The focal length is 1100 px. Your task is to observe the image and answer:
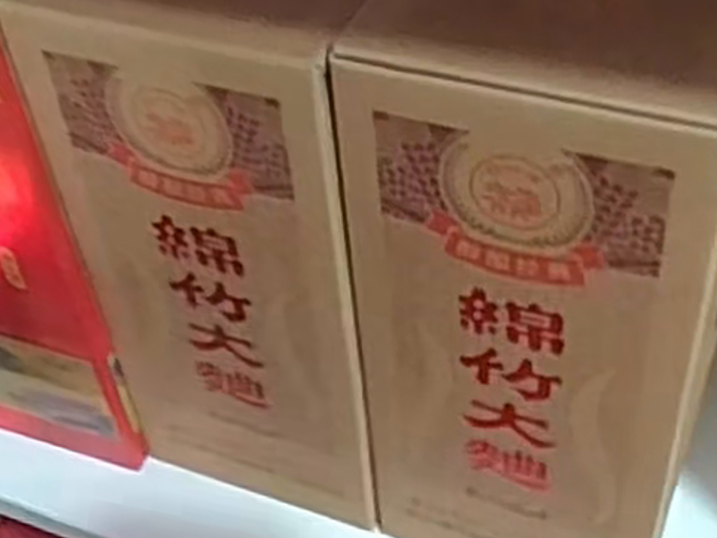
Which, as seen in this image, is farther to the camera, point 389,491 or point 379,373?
point 389,491

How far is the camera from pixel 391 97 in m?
0.339

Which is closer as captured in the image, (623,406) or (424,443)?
(623,406)

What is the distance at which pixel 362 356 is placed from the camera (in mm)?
437

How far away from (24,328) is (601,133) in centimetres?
29.9

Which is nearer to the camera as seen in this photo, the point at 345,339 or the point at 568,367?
the point at 568,367

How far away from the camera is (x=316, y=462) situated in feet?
1.678

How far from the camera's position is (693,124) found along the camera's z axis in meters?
0.306

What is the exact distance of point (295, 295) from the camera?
1.386 feet

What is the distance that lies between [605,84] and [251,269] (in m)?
0.162

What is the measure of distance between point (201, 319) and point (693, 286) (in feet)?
0.680

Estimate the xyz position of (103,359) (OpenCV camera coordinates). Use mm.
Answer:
(-118, 42, 508)

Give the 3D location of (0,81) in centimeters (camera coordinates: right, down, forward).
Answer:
(-12.9, -6.8, 39.4)

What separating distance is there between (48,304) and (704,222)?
291mm

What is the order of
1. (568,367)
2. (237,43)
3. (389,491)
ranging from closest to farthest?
(237,43) < (568,367) < (389,491)

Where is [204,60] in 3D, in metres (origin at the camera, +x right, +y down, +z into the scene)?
(-0.050, -0.068, 0.355)

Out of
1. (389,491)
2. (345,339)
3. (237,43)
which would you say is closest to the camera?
(237,43)

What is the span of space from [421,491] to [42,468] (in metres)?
0.205

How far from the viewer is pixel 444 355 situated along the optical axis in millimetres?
415

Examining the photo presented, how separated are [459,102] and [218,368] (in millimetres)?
199

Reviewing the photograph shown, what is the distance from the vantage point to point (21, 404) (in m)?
0.562

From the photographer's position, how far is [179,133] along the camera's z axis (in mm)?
383

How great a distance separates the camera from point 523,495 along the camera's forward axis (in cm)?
45.5
